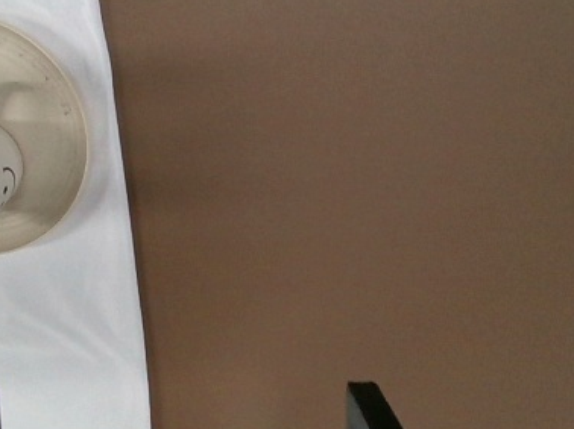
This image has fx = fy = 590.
[request] Which one is closer up, the spot at column 17, row 41 or the spot at column 264, row 147? Format: JSON
[reply] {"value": "spot at column 17, row 41"}
[request] Range to the spot at column 219, row 25, in meters? Format: JSON
[reply] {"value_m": 0.512}
[request] Report the depth value at the spot at column 25, row 61. (in meters) Format: JSON
[reply] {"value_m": 0.491}
[request] What's the spatial distance between the spot at column 264, row 147 and the spot at column 198, row 112, in meters? Format: JSON
[reply] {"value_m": 0.071}
